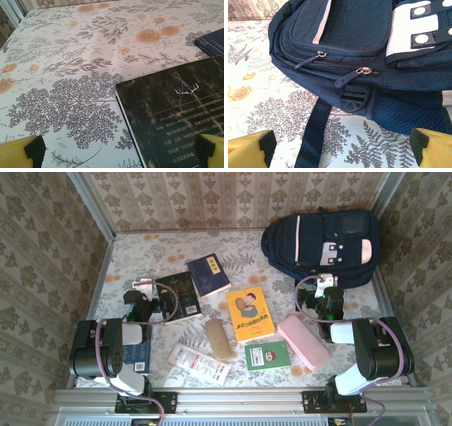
Prompt: How far should you strafe to line up with the navy book at [223, 44]? (in millimetres)
Response: right by 151

Prompt: Please estimate how far the navy book at [223, 44] lies ahead of the gripper tips along its pointing axis. (in millimetres) Leave out the unit.
Response: 153

Prompt: The black book at [177, 117] — how far ahead of the fingertips along the approach axis? (in millimetres) Leave out the unit.
Response: 51

Prompt: Find the left/right offset of the black book at [177, 117] relative to the tips of the gripper. (in millimetres)
Response: right by 58

